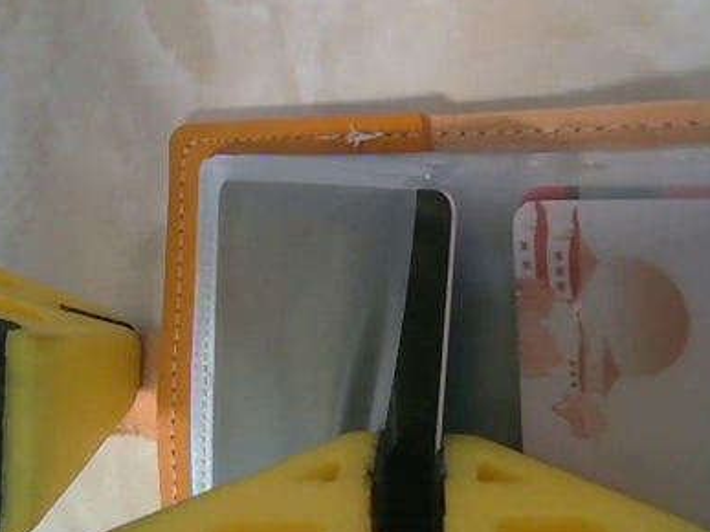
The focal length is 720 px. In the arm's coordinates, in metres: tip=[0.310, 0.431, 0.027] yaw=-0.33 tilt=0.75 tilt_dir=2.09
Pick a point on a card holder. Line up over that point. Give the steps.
Card holder: pixel (298, 133)
Where the gripper would land: (410, 471)
Gap right in the picture: about -0.029 m
Gap up in the picture: about 0.046 m
Picture right, in the arm's axes = (cos(yaw), sin(yaw)) = (cos(-0.33), sin(-0.33)) = (0.946, -0.324)
Picture up, in the arm's axes = (-sin(yaw), cos(yaw)) = (0.324, 0.946)
Move = gap right * picture right + gap up * picture up = -0.029 * (0.946, -0.324) + 0.046 * (0.324, 0.946) = (-0.013, 0.053) m
New position = tip + move = (0.310, 0.431) + (-0.013, 0.053) = (0.297, 0.484) m
Length of the move = sqrt((-0.013)^2 + 0.053^2) = 0.055 m
Lined up before moving (within 0.02 m)? 0.055 >= 0.02, so no
